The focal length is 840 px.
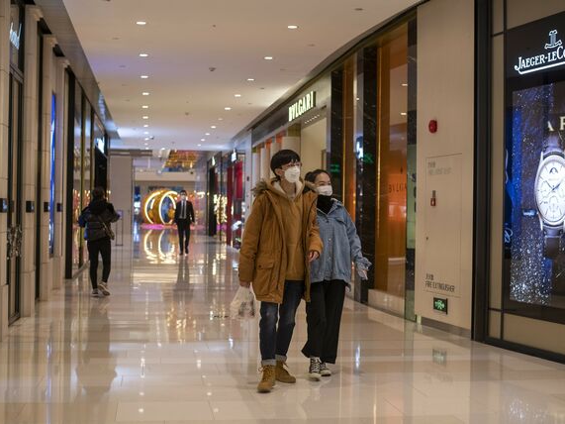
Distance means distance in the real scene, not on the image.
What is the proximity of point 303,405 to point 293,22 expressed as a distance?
5894 millimetres

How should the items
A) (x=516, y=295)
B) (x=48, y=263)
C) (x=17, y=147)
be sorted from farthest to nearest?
(x=48, y=263) → (x=17, y=147) → (x=516, y=295)

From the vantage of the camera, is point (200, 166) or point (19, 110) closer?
point (19, 110)

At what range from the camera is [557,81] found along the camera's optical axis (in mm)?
7169

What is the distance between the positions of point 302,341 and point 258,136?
15.7 metres

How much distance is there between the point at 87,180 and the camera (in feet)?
60.4

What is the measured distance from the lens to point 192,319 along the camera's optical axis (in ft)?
30.8

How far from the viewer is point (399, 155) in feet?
35.8

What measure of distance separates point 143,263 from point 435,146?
11189mm

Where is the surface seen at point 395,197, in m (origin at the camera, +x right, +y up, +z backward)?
(1.48, 0.19, -11.07)

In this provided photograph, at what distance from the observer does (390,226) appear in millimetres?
11262

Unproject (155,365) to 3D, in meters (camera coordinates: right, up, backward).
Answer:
(-0.99, -1.19, -6.58)

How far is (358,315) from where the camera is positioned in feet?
33.7

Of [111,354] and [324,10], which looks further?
[324,10]

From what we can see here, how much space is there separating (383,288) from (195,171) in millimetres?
53357

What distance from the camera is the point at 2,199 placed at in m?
7.57

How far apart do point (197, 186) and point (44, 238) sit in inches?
1851

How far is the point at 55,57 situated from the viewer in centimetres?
1313

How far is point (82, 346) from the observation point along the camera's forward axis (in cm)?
745

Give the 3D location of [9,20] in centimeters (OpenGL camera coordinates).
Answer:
(-250, 175, -776)

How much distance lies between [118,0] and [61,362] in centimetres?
414

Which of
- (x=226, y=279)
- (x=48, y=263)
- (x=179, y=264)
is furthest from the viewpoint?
(x=179, y=264)

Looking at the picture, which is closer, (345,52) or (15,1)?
(15,1)
